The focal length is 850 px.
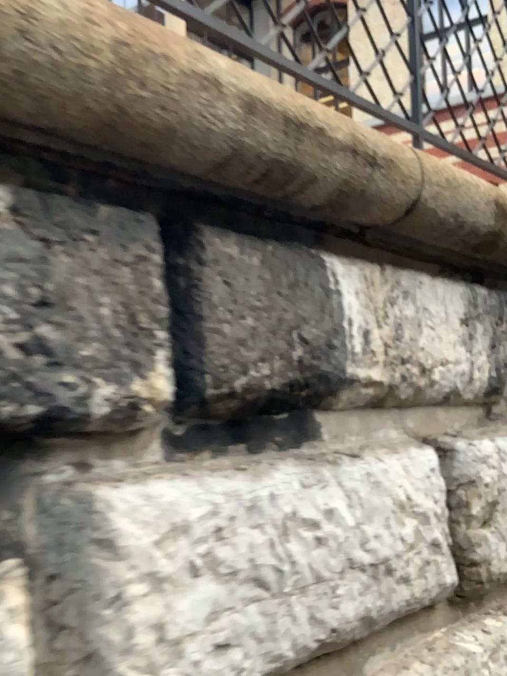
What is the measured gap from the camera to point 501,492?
2194mm

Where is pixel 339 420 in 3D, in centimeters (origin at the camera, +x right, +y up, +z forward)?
(18, -17, 182)

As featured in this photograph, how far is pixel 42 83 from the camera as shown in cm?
102

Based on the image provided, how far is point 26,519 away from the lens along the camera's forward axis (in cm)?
108

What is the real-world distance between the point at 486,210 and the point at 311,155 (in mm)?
822

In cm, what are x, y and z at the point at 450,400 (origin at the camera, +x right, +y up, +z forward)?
(52, -16, 225)

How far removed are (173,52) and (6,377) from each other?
50cm

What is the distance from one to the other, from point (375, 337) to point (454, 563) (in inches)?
23.9

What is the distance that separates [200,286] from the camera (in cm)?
140

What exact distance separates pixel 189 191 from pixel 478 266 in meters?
1.23

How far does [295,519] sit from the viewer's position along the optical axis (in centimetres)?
147

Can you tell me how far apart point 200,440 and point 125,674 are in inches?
16.9

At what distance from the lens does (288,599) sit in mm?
1411

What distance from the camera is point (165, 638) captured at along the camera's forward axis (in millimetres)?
1165

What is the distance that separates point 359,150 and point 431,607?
3.49 ft

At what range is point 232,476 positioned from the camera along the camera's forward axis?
1397 mm

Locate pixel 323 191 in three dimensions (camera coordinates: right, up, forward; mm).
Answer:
(133, 280, 1611)

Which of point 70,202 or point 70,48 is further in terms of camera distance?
point 70,202

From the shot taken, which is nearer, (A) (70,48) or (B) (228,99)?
(A) (70,48)

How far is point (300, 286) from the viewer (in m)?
1.63

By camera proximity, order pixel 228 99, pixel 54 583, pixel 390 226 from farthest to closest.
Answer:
pixel 390 226 → pixel 228 99 → pixel 54 583

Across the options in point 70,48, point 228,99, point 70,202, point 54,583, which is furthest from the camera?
point 228,99

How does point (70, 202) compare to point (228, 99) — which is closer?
point (70, 202)
